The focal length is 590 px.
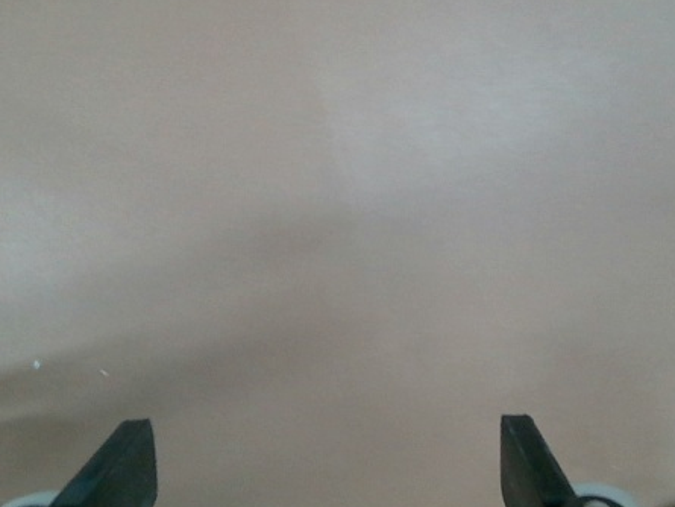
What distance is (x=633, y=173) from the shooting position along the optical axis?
508 millimetres

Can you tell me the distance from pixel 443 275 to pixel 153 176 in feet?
0.91

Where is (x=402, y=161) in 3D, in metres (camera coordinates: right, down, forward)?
(0.059, -0.082, 0.520)

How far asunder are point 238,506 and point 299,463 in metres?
0.07

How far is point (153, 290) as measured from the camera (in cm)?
55.0

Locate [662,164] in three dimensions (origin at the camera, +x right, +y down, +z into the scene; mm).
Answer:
(291, -79, 505)

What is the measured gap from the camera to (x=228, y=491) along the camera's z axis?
571 mm

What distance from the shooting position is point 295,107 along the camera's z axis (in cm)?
52.0

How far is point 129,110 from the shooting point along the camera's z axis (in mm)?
530

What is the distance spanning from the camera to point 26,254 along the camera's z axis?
0.55 m

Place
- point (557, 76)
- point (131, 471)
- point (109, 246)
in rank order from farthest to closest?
point (109, 246) → point (557, 76) → point (131, 471)

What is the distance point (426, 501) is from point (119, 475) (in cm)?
48.2

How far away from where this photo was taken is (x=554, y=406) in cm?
54.0

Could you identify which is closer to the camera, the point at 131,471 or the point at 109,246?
the point at 131,471

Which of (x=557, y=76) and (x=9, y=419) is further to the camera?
(x=9, y=419)

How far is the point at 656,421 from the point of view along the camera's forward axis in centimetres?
53.6

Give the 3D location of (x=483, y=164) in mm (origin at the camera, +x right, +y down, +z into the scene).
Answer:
(130, -80, 515)

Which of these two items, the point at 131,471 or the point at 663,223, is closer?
the point at 131,471

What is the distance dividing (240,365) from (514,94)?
1.146 ft

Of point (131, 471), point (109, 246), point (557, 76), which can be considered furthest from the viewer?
point (109, 246)

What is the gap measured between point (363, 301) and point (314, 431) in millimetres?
131

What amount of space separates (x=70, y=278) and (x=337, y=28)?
1.095 feet

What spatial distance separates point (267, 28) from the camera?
51.2 centimetres
